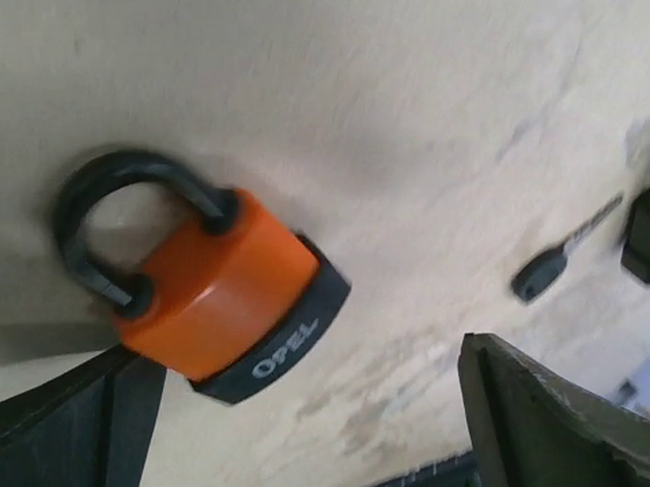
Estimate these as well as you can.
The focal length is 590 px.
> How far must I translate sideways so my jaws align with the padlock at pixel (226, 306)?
left 18 millimeters
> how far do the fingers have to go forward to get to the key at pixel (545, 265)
81 millimeters
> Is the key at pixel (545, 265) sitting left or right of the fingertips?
right
